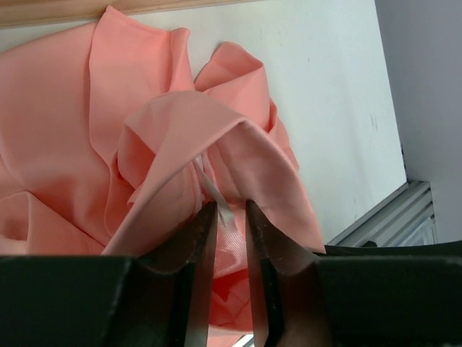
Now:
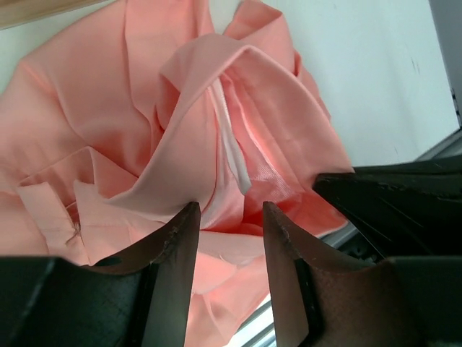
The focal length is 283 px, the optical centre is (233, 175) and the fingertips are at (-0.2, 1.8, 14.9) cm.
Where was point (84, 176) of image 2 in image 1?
[15, 228]
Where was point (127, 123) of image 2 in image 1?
[81, 168]
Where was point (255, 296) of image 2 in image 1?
out of view
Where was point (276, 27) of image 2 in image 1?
[256, 79]
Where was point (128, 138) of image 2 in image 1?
[80, 186]
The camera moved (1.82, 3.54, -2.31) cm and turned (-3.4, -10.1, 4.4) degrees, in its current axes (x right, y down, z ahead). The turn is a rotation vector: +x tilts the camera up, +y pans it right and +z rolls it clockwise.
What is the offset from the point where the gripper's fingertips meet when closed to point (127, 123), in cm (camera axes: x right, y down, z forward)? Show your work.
Same point in image 1: (81, 168)
Lens distortion: small
Corrected for the turn = (81, 168) rotated by (3.4, 10.1, -4.4) degrees = (139, 161)
Disparity in y = 161 - 123 = 38 px
Pixels from centre = 161 - 175 = -14 px
Depth = (focal length * move down - pixels from centre * move ahead) / disparity = (283 * 3.54 - (-14) * (-2.31)) / 38 = (1001.82 - 32.34) / 38 = 969.48 / 38 = 25.5 cm
Right of the camera = (x - centre x) * depth / focal length = (127 - 233) * 25.5 / 283 = -9.6 cm
Down from the camera = (y - centre y) * depth / focal length = (123 - 175) * 25.5 / 283 = -4.7 cm
From the fingertips = (right, down, depth) - fingertips = (-9.6, -4.7, 25.5) - (-0.2, 1.8, 14.9) = (-9.4, -6.5, 10.6) cm
Between the fingers? no
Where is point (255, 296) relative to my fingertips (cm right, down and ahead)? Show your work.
Same point in image 1: out of view, so can't triangulate
Estimated depth: about 33.9 cm
Right of the camera = (x - centre x) * depth / focal length = (255 - 233) * 33.9 / 283 = 2.6 cm
Down from the camera = (y - centre y) * depth / focal length = (296 - 175) * 33.9 / 283 = 14.5 cm
From the fingertips = (right, down, depth) - fingertips = (2.6, 14.5, 33.9) - (-0.2, 1.8, 14.9) = (2.8, 12.7, 19.0) cm
Between the fingers? no
